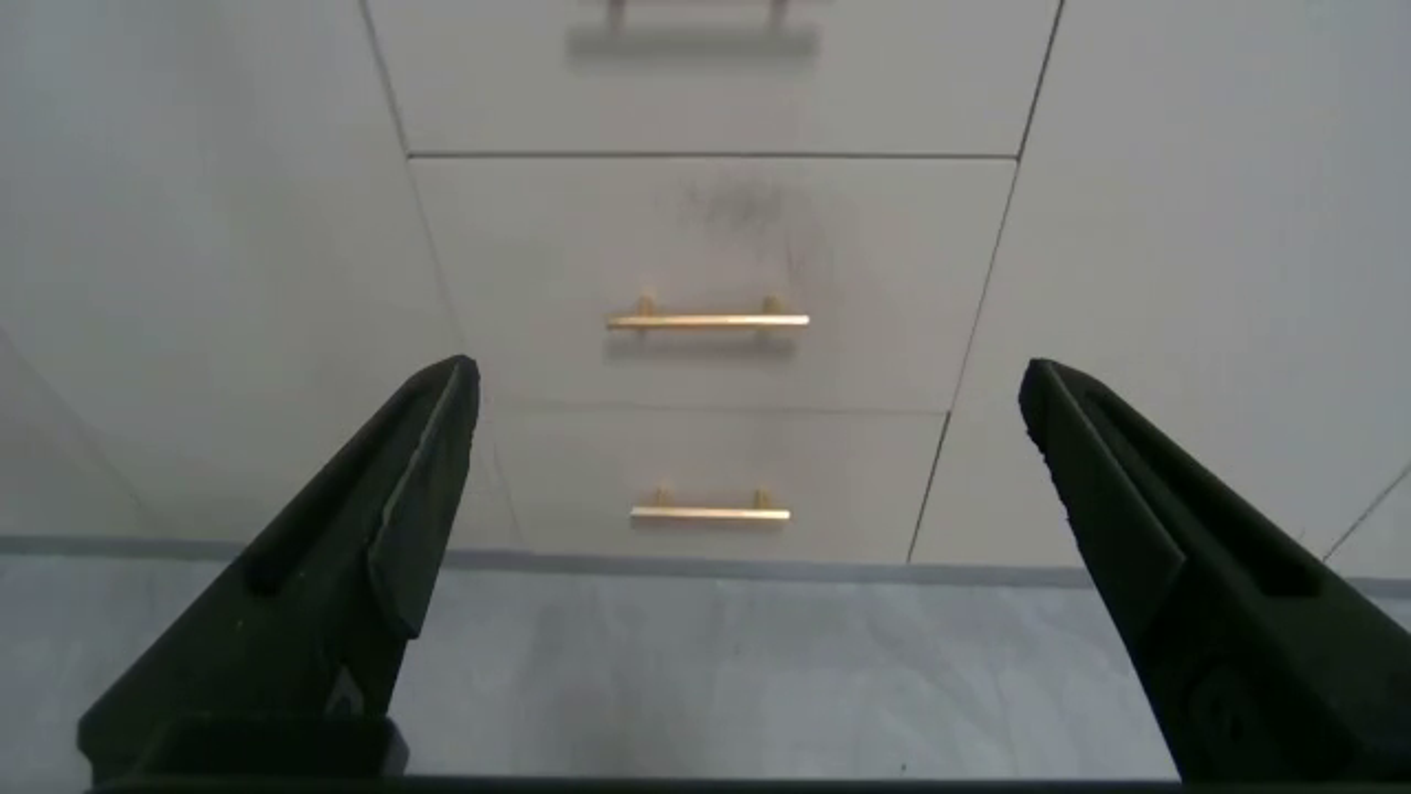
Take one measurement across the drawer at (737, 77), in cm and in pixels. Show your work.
Actual size ~ 40.0 cm
Edge pixels: (389, 77), (1037, 77)
Apparent size = 1037 - 389 = 648 px
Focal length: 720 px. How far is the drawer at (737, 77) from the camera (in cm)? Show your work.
Depth = focal length * actual size / apparent size = 720 * 40.0 / 648 = 44.4 cm
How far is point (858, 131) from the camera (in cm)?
46.6
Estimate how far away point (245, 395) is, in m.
0.641
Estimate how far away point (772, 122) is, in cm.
46.4
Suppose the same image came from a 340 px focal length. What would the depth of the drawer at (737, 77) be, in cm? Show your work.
Depth = focal length * actual size / apparent size = 340 * 40.0 / 648 = 21.0 cm
